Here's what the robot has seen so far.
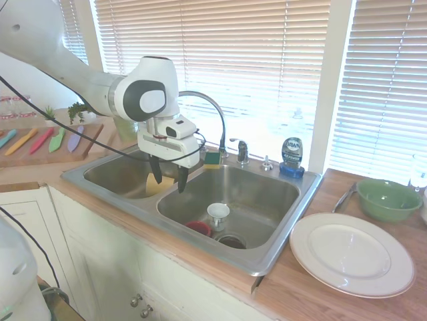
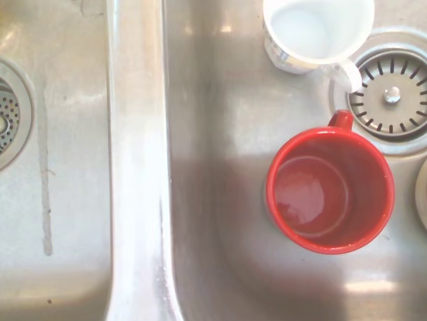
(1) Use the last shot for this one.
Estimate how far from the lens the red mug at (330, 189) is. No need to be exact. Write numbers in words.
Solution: four hundred twelve millimetres
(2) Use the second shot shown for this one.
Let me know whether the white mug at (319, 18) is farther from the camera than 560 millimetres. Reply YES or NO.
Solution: NO
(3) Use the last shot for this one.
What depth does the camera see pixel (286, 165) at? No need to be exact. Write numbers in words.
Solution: four hundred sixteen millimetres
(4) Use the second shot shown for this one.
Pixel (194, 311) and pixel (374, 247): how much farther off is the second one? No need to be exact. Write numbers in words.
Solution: one hundred seventy-one millimetres
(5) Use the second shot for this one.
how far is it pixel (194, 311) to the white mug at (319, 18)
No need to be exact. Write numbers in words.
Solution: two hundred eighty-five millimetres
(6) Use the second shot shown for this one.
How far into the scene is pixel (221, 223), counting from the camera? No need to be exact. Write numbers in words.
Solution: four hundred fourteen millimetres
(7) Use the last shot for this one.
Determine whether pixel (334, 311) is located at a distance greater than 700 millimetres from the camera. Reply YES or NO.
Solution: NO
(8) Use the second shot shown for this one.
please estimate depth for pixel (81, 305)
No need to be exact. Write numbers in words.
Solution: four hundred twenty-three millimetres
